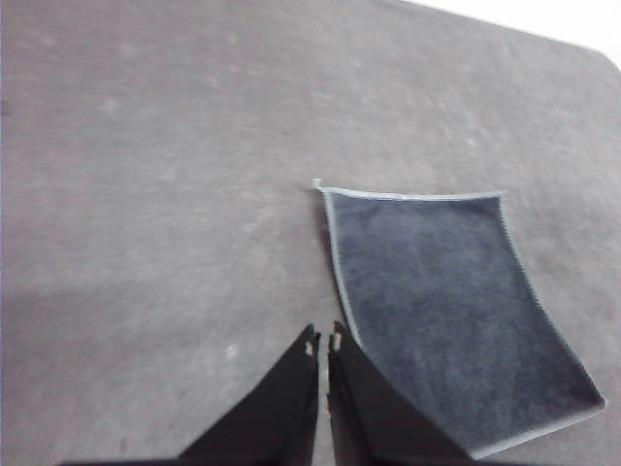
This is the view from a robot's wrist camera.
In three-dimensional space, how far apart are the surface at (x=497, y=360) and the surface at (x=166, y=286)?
30.3 cm.
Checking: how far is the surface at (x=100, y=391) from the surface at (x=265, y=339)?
11.4 cm.
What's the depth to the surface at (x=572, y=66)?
86.8 cm.
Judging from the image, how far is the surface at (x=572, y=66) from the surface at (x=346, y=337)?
96.2 cm.
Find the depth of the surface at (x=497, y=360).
41.4 cm.
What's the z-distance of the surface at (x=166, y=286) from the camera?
32.7 cm.
